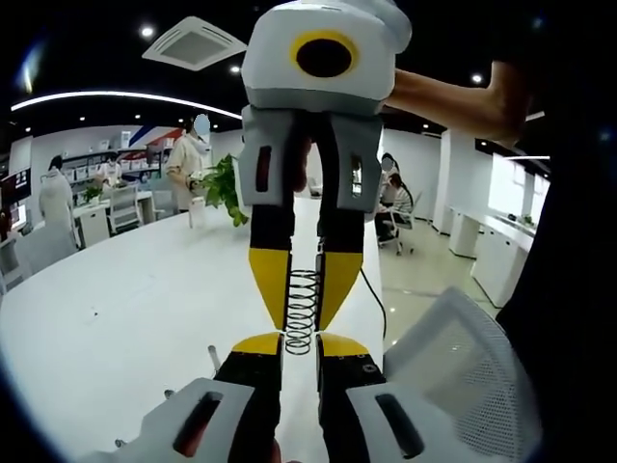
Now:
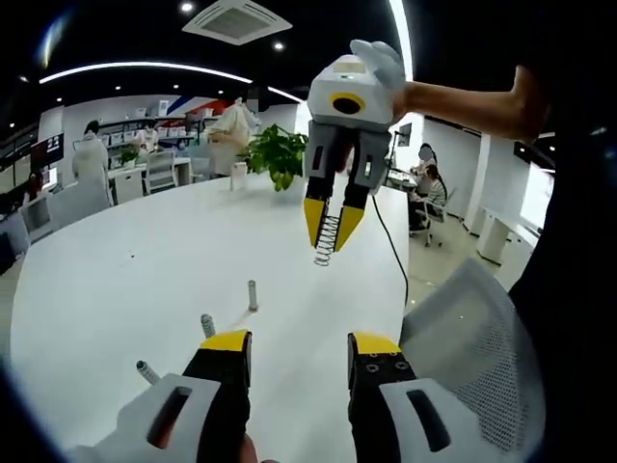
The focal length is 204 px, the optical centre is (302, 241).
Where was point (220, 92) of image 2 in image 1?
[180, 120]
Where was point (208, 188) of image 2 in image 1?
[169, 226]
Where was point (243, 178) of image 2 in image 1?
[202, 214]
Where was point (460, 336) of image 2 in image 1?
[446, 367]
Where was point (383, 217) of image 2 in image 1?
hidden
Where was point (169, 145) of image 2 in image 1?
[132, 178]
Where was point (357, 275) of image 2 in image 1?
hidden
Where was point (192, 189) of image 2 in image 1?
[155, 228]
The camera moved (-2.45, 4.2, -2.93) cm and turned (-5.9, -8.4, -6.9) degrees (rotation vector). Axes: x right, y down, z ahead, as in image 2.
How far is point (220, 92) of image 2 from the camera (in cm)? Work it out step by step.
Same point in image 1: (180, 120)
Lens distortion: too large to triangulate
Depth by eye ~ 456.5 cm
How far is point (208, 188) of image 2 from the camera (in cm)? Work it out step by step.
Same point in image 1: (169, 226)
Lens distortion: too large to triangulate
Depth by eye ~ 100.7 cm
